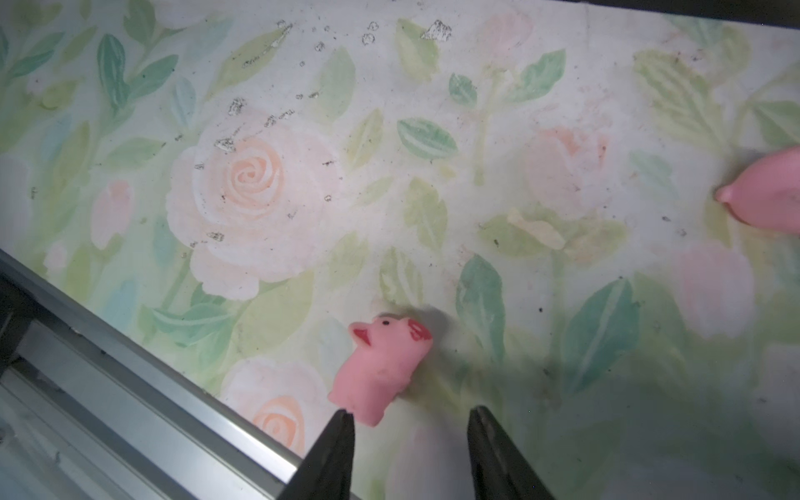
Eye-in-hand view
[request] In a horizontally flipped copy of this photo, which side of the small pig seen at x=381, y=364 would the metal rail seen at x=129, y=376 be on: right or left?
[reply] right
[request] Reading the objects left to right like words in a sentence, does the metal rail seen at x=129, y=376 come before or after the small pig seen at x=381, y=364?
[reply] before
